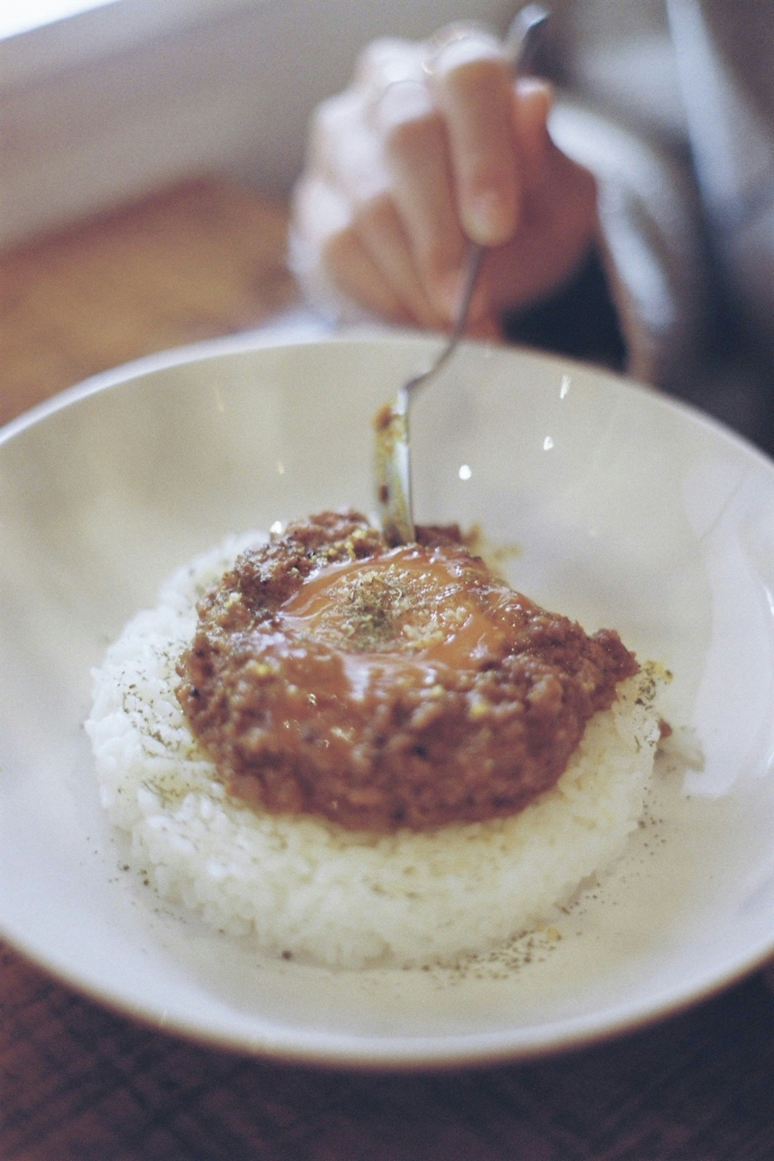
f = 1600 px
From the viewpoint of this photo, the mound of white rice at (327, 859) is 373 mm away.
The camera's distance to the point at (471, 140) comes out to 529 mm.
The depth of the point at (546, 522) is 469 mm.
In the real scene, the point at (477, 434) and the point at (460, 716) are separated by 141 mm, point to point.
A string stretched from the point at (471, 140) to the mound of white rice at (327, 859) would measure 266 mm.
